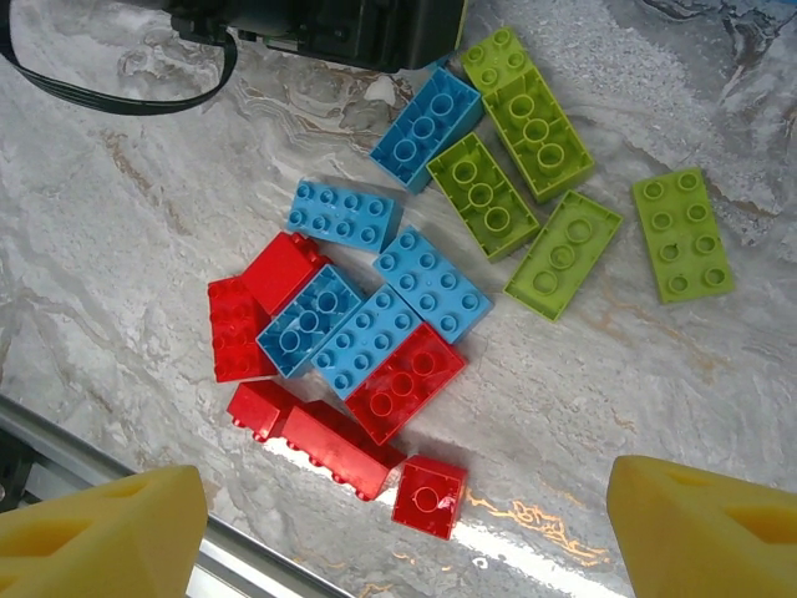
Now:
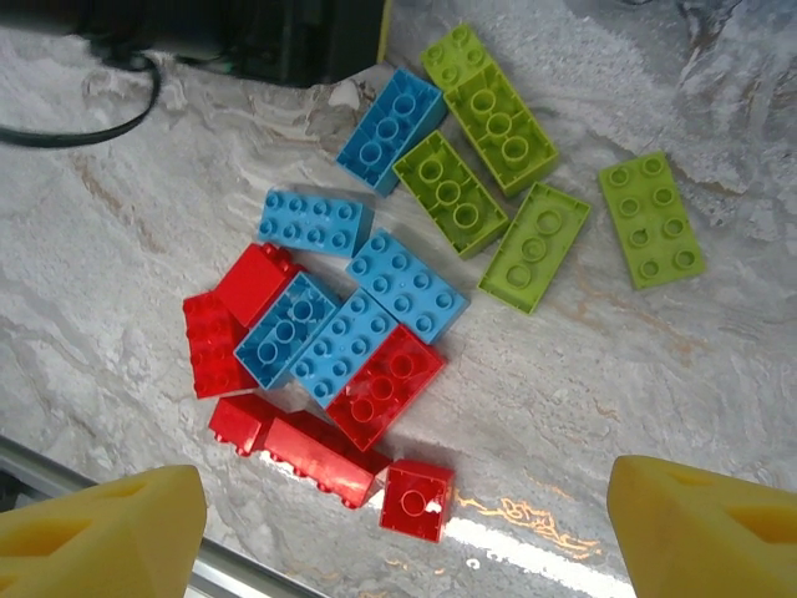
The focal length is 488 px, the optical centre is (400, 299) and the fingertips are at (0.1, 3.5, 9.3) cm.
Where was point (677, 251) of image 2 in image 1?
[706, 268]
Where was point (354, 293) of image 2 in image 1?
[380, 288]
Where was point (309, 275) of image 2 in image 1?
[336, 268]
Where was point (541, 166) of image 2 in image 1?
[575, 174]
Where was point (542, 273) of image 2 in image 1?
[569, 281]
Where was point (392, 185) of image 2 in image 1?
[424, 183]
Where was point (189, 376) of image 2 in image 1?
[209, 360]
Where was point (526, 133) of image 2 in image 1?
[562, 141]
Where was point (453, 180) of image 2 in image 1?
[487, 182]
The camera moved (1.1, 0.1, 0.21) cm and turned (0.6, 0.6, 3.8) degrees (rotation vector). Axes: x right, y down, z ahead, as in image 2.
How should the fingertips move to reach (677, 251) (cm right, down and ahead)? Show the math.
Same point in image 1: (706, 268)
Lens distortion: small, but the shift is too small to rely on once the turn is undone
Depth by eye ≈ 23.1 cm
Right of the camera = (x - centre x) × depth / focal length = (677 - 400) × 23.1 / 488 = 13.1 cm
Down from the camera = (y - centre y) × depth / focal length = (251 - 299) × 23.1 / 488 = -2.3 cm
From the fingertips = (right, down, depth) - fingertips = (13.1, -2.3, 23.1) - (0.1, 3.5, 9.3) = (13.0, -5.8, 13.8) cm
If I closed now, would that point be between the fingertips? no
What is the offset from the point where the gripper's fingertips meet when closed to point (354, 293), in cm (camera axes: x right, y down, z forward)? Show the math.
Same point in image 1: (380, 288)
Lens distortion: small
Corrected for the turn = (380, 288) rotated by (-0.6, -0.6, -3.8) degrees = (374, 295)
Disparity in x = 374 - 354 = 20 px
Pixels from centre = 374 - 400 = -26 px
Depth = (focal length × move right - pixels from centre × move ahead) / disparity = (488 × 1.1 - (-26) × 0.21) / 20 = (536.8 - (-5.46)) / 20 = 542.26 / 20 = 27.1 cm
Right of the camera = (x - centre x) × depth / focal length = (354 - 400) × 27.1 / 488 = -2.6 cm
Down from the camera = (y - centre y) × depth / focal length = (293 - 299) × 27.1 / 488 = -0.3 cm
From the fingertips = (right, down, depth) - fingertips = (-2.6, -0.3, 27.1) - (0.1, 3.5, 9.3) = (-2.7, -3.8, 17.8) cm
If I closed now, would that point be between the fingertips? no
